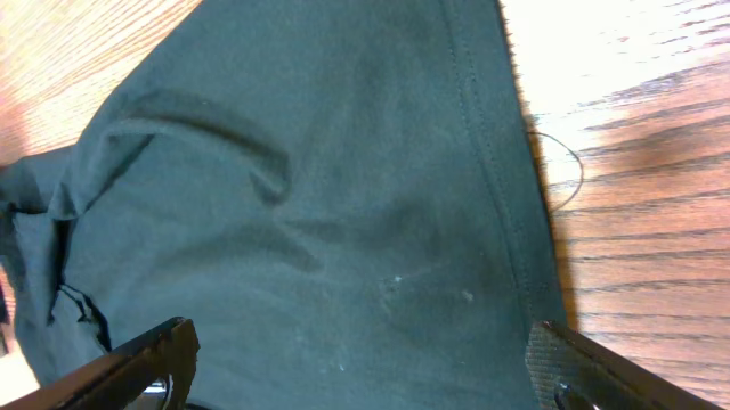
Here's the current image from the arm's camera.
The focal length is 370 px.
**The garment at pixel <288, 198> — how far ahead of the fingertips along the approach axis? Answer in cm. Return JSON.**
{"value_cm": 11.3}

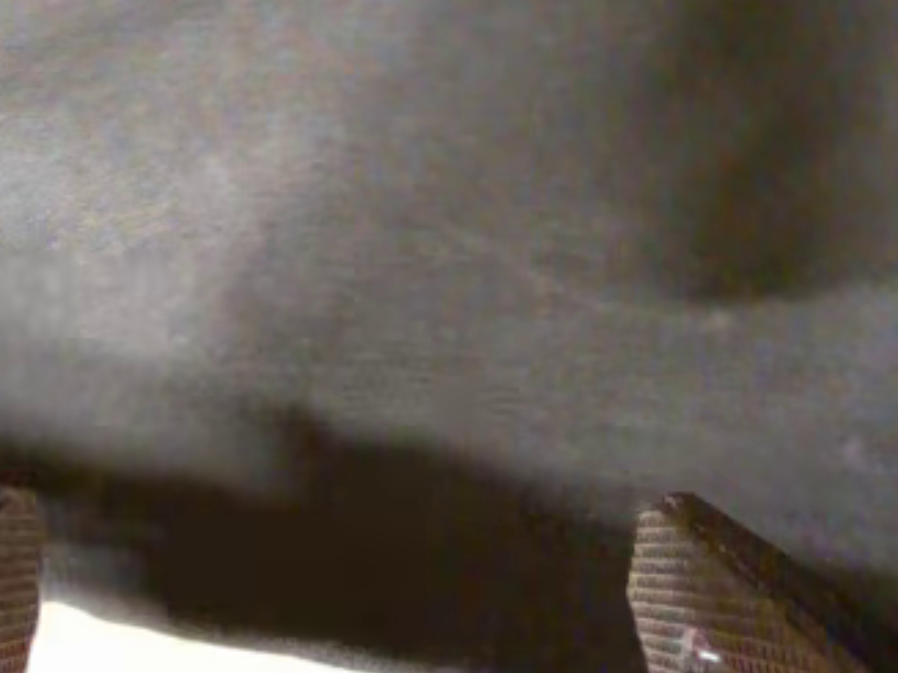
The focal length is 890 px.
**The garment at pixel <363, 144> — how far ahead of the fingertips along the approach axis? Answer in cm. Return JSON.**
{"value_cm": 4.5}

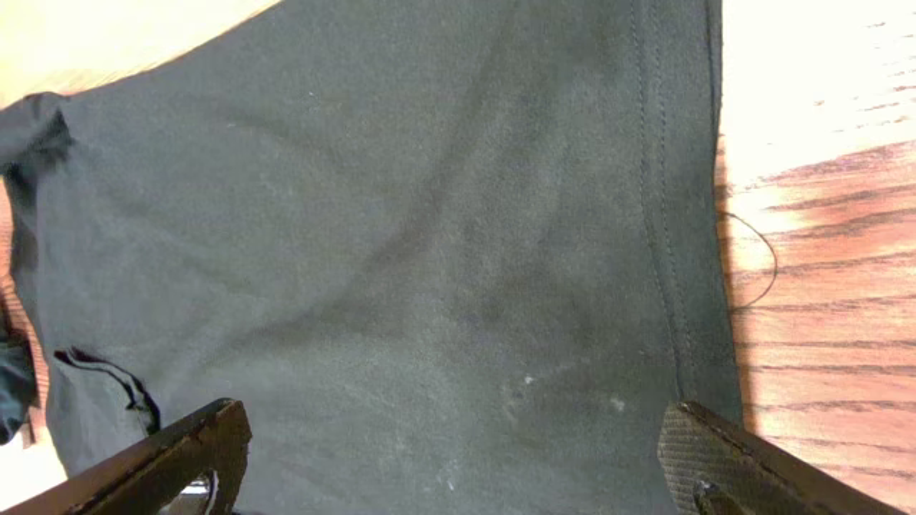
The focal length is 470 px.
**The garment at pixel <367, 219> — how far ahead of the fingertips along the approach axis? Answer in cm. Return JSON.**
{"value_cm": 12.7}

